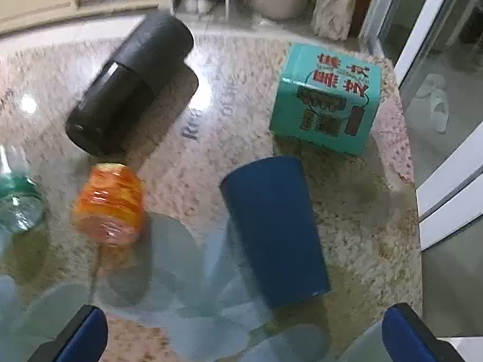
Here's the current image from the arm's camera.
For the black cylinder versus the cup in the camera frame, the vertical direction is up.
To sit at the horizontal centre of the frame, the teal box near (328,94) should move left.
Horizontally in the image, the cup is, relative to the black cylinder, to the right.
